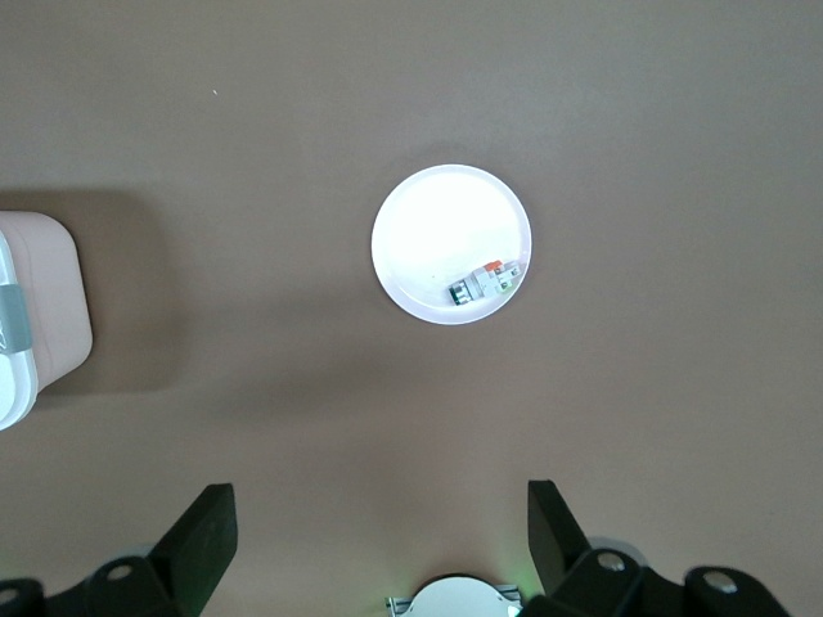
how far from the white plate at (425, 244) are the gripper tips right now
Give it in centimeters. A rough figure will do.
About 45 cm from the white plate at (425, 244).
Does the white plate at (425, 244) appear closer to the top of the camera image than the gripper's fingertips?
Yes.
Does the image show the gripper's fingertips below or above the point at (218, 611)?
In the image, the gripper's fingertips are above the point at (218, 611).
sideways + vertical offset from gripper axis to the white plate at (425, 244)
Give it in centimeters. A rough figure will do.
The gripper should go 3 cm right and 9 cm up.
